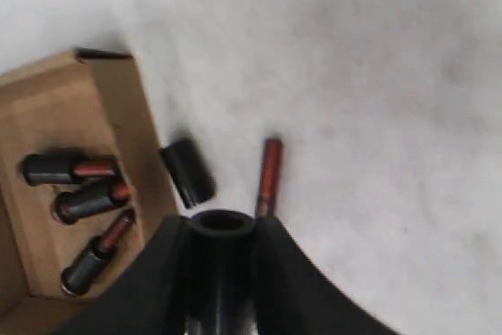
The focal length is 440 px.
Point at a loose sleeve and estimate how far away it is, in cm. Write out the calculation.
Location: (188, 172)
Edge pixels: (173, 142), (203, 202)
Apparent size = sqrt((203 - 173)**2 + (202 - 142)**2) = 67 px
True size ~ 3.4 cm
Depth = focal length * true size / apparent size = 440 * 3.4 / 67 = 22.3 cm
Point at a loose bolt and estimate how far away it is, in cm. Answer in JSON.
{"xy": [268, 176], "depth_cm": 20.9}
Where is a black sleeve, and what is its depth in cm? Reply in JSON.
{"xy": [218, 293], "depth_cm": 10.8}
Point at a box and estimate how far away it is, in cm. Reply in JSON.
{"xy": [28, 127], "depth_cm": 29.0}
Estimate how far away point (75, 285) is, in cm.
27.3
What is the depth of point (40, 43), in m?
0.27
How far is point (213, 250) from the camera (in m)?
0.11
